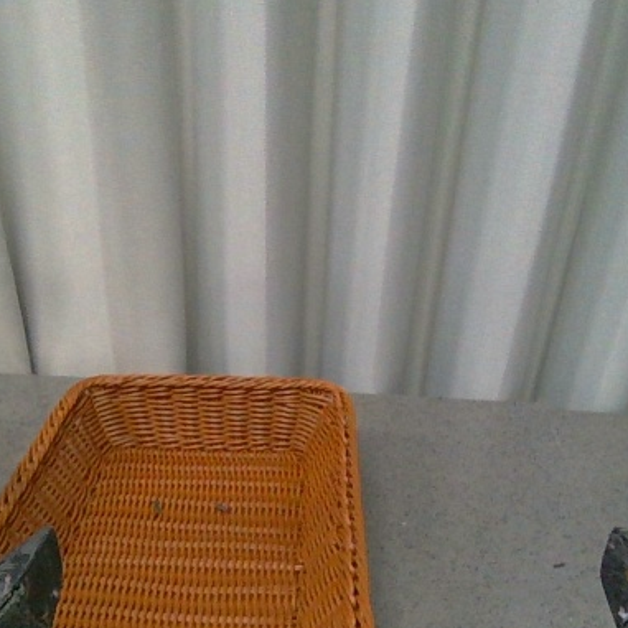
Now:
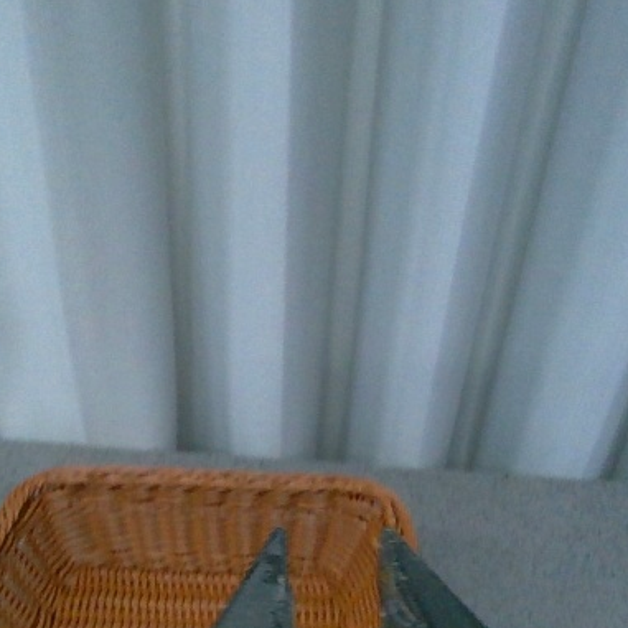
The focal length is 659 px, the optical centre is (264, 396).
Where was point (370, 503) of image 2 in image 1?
[325, 395]
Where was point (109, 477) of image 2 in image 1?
[138, 380]
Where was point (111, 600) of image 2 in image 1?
[140, 465]
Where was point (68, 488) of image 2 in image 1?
[108, 388]
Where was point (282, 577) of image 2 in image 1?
on the gripper
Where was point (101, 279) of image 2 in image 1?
[131, 244]
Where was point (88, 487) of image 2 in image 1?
[122, 387]
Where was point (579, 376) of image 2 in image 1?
[489, 316]
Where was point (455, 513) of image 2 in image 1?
[398, 421]
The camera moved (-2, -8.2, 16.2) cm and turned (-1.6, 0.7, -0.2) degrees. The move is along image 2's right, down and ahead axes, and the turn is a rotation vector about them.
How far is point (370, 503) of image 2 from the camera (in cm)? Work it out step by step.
Match in image 1: (325, 395)
Lens distortion: small
With the camera's turn undone = (325, 395) rotated by (1.6, -0.7, 0.2) degrees = (317, 377)
Shift in y = 377 - 503 = -126 px
Pixels from centre = 377 - 396 = -19 px
Depth = (focal length · move down - pixels from centre · move ahead) / shift = (659 · (-8.2) - (-19) · 16.2) / (-126) = (-5403.8 - (-307.8)) / (-126) = -5096 / (-126) = 40.4 cm
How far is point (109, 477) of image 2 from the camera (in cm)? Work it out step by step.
Match in image 1: (138, 380)
Lens distortion: small
With the camera's turn undone = (138, 380) rotated by (1.6, -0.7, 0.2) degrees = (130, 361)
Shift in y = 361 - 477 = -116 px
Pixels from centre = 361 - 396 = -35 px
Depth = (focal length · move down - pixels from centre · move ahead) / shift = (659 · (-8.2) - (-35) · 16.2) / (-116) = (-5403.8 - (-567)) / (-116) = -4836.8 / (-116) = 41.7 cm
